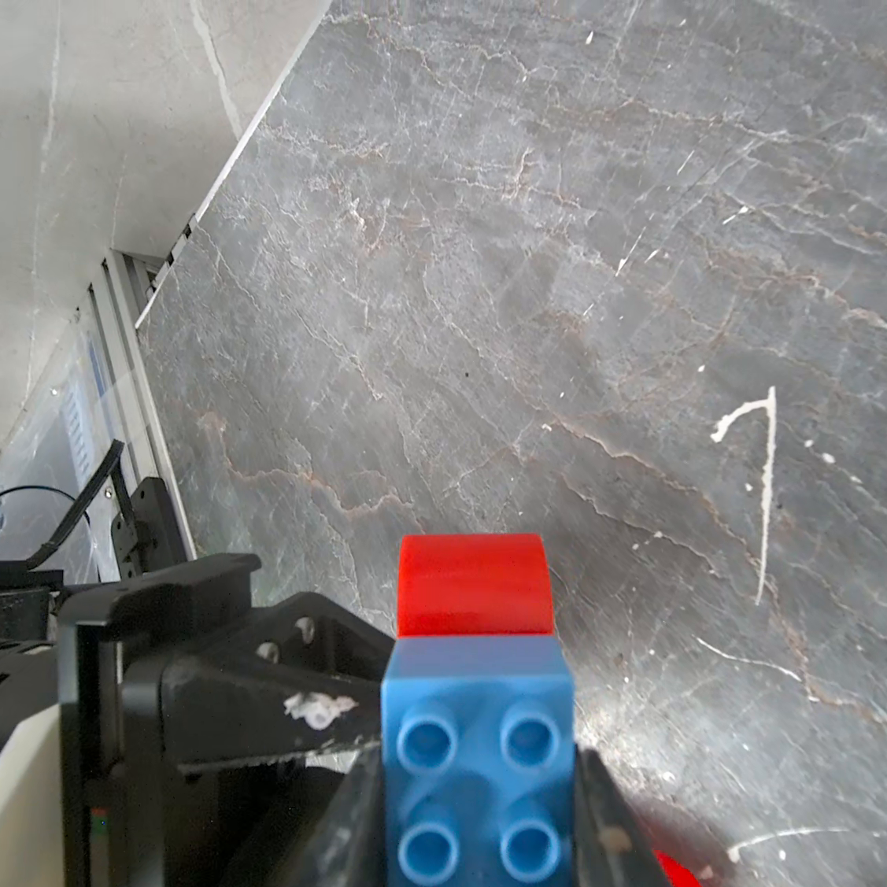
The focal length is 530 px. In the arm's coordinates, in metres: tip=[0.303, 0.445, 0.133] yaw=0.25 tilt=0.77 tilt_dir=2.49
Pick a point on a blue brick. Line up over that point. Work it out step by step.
Blue brick: at (478, 785)
Going straight down, the gripper lands at: (491, 775)
Offset right in the image ~ 0.006 m, after correcting for the viewing angle (in raw pixels, the point is left of the landing spot)
Offset up in the image ~ 0.005 m
Image right, in the arm's axes = (cos(yaw), sin(yaw)) = (cos(0.25), sin(0.25)) = (0.969, 0.247)
Image up, in the arm's axes = (-sin(yaw), cos(yaw)) = (-0.247, 0.969)
Move = offset right * image right + offset up * image up = 0.006 * (0.969, 0.247) + 0.005 * (-0.247, 0.969) = (0.005, 0.006) m
New position = tip + move = (0.303, 0.445) + (0.005, 0.006) = (0.308, 0.451) m
Length of the move = sqrt(0.005**2 + 0.006**2) = 0.008 m
Lined up before the move (within 0.02 m)? 0.008 < 0.02, so yes
